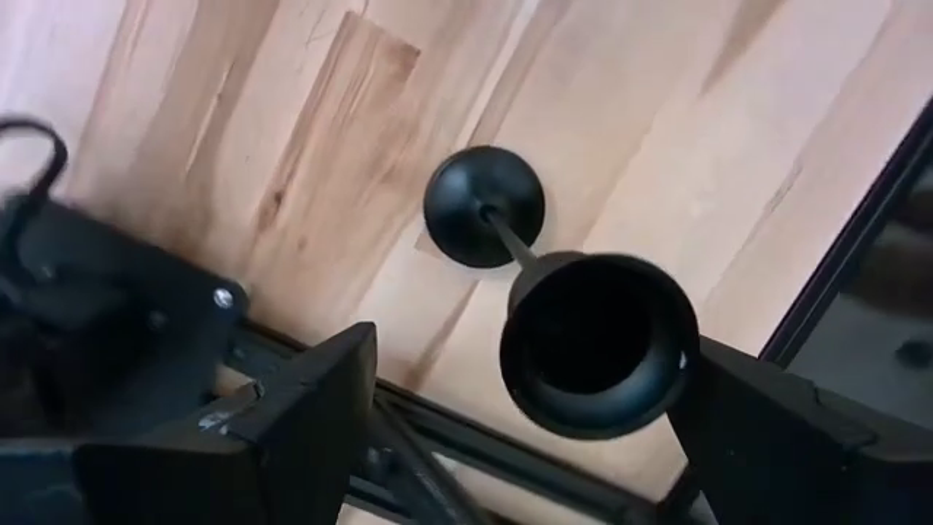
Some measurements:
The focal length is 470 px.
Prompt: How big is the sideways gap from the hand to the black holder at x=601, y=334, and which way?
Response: 0.014 m right

